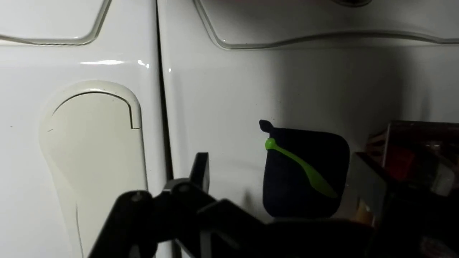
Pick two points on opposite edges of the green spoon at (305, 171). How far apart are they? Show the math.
True span ~ 15.8 cm
Endpoints: (266, 139), (336, 197)
Apparent span = sqrt((336 - 266)**2 + (197 - 139)**2) = 91 px
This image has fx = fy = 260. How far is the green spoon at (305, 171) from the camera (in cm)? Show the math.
Distance from the camera = focal length * true span / apparent span = 260 * 15.8 / 91 = 45.1 cm
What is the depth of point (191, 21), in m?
0.374
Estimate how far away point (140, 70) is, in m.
0.371
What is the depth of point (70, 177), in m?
0.382
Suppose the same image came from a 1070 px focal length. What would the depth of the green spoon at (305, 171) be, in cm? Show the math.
Distance from the camera = focal length * true span / apparent span = 1070 * 15.8 / 91 = 185.8 cm
